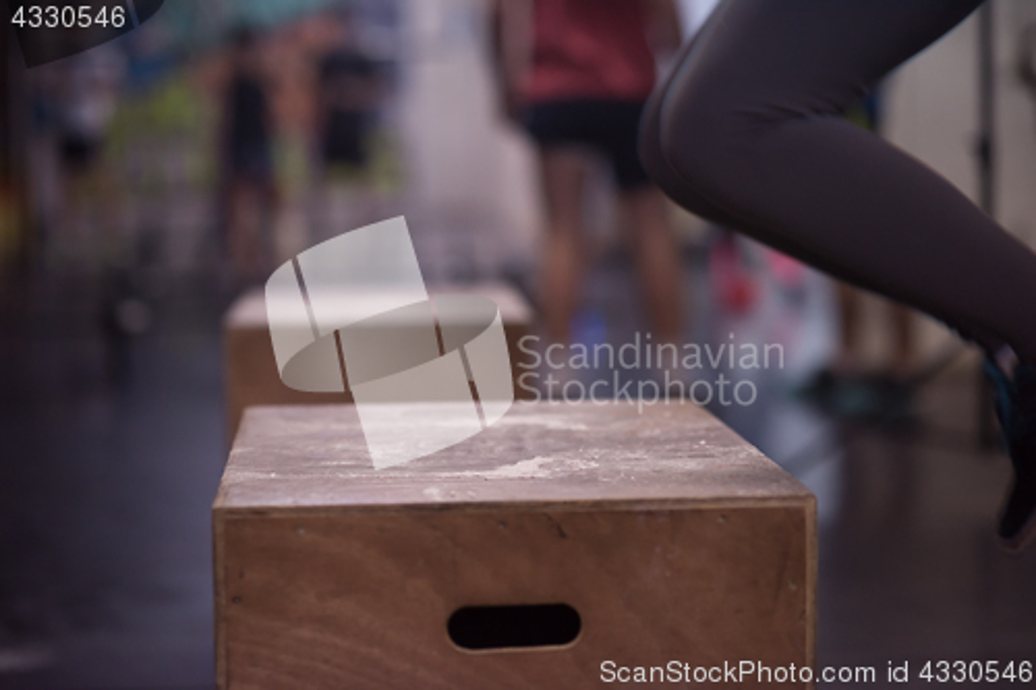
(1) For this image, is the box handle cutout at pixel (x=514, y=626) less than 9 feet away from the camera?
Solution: yep
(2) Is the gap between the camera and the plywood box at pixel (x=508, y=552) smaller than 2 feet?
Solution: nope
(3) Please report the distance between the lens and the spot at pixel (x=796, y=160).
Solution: Estimated at 4.7 feet.
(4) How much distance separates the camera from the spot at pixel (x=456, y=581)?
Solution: About 4.4 feet from the camera.
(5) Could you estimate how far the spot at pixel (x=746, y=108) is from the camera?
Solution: 4.7 feet or so.
